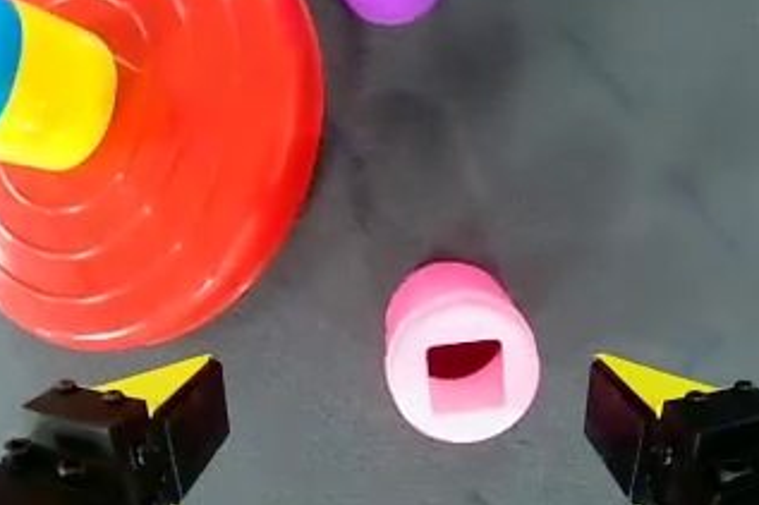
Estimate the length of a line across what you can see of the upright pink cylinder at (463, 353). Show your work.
Physical span ≈ 3.3 cm
Opposite edges: (386, 353), (537, 353)
Span in the image = 537 - 386 = 151 px
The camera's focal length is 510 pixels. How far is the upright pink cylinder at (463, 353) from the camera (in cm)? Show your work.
Distance from the camera = focal length * physical span / span in the image = 510 * 3.3 / 151 = 11.1 cm
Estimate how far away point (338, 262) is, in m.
0.16
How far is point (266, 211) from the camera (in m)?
0.14
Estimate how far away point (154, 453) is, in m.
0.07
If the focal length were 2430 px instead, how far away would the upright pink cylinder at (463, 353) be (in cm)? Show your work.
Distance from the camera = focal length * physical span / span in the image = 2430 * 3.3 / 151 = 53.1 cm
